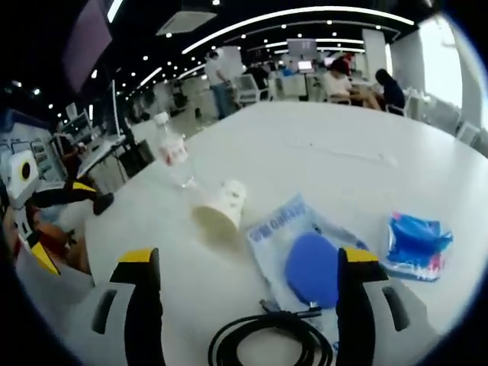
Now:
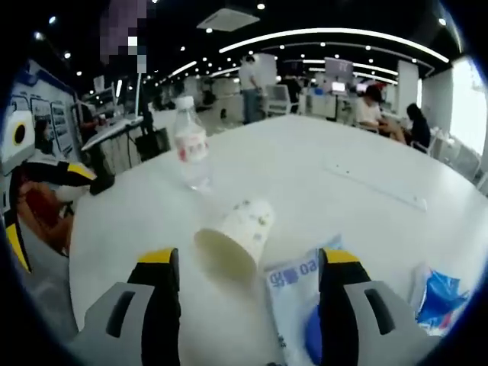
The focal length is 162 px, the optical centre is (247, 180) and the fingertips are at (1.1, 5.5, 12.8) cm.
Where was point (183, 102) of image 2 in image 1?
[159, 118]
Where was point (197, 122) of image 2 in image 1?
[174, 131]
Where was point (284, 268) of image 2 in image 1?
[258, 226]
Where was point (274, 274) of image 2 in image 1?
[252, 231]
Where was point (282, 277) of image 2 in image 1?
[259, 233]
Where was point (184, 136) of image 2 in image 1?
[167, 145]
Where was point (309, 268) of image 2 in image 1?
[279, 223]
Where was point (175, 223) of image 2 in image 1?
[174, 215]
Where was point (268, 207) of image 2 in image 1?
[240, 185]
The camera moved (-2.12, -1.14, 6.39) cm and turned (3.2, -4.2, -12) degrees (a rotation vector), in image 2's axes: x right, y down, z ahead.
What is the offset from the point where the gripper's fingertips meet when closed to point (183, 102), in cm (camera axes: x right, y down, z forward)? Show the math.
Same point in image 1: (159, 118)
Lens distortion: too large to triangulate
Depth ≈ 23.4 cm
Right of the camera ≈ -10.7 cm
Down from the camera ≈ -13.0 cm
From the fingertips = (right, down, depth) - fingertips = (-10.7, -13.0, 23.4) - (1.1, 5.5, 12.8) = (-11.8, -18.5, 10.6) cm
Would the fingertips close on that exact spot? no
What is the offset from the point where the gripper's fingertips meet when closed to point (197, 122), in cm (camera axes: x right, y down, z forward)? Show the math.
Same point in image 1: (174, 131)
Lens distortion: too large to triangulate
Depth ≈ 26.2 cm
Right of the camera ≈ -8.8 cm
Down from the camera ≈ -10.1 cm
From the fingertips = (right, down, depth) - fingertips = (-8.8, -10.1, 26.2) - (1.1, 5.5, 12.8) = (-9.9, -15.6, 13.4) cm
Would the fingertips close on that exact spot? no
